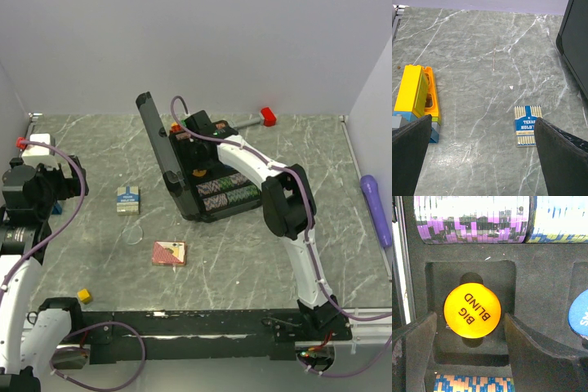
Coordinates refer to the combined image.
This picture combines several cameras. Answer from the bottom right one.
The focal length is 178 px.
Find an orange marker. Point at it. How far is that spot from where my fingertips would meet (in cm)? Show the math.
Where the fingertips would meet: at (468, 315), depth: about 14.9 cm
Orange marker: at (472, 310), depth: about 15.2 cm
Forward = object depth - fingertip depth = 15.2 - 14.9 = 0.3 cm
Right of the fingertips: about 0.3 cm
Down from the fingertips: about -0.3 cm
Distance = sqrt(forward^2 + right^2 + down^2) = sqrt(0.3^2 + 0.3^2 + (-0.3)^2) = 0.5 cm
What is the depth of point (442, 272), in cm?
14.4
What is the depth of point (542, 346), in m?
0.08
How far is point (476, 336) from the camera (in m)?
0.16
